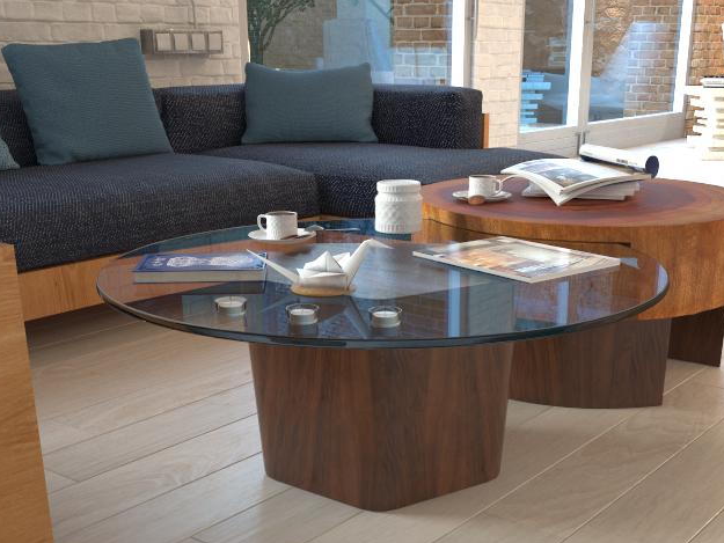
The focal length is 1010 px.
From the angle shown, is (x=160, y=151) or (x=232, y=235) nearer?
(x=232, y=235)

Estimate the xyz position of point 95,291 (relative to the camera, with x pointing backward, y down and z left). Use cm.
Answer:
(-293, 6, 76)

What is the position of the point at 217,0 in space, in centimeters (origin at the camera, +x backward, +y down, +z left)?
(-481, -120, 65)

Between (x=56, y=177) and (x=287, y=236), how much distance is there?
128 centimetres

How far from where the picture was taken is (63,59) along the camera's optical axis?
3561 millimetres

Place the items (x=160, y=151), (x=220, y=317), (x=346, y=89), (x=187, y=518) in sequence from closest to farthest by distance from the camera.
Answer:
(x=220, y=317), (x=187, y=518), (x=160, y=151), (x=346, y=89)

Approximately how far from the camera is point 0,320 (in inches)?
59.8

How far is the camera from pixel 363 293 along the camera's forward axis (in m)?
1.74

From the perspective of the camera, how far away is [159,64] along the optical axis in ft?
15.1

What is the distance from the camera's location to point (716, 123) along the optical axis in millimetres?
7565

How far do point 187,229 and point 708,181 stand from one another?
4.23 m

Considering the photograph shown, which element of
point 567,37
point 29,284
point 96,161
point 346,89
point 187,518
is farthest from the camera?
point 567,37

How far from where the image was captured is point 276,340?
1484mm

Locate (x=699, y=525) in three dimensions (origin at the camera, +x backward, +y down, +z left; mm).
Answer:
(-1750, 452, -606)

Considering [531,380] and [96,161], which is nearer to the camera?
[531,380]

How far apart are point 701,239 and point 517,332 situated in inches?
35.6

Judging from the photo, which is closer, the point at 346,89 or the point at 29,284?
the point at 29,284

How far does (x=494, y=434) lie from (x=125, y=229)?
1461mm

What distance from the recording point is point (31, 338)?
300 centimetres

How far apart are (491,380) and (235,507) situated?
0.54m

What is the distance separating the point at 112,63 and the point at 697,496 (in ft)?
8.64

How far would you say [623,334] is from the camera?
2.32 m

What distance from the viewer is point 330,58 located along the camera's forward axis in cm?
560
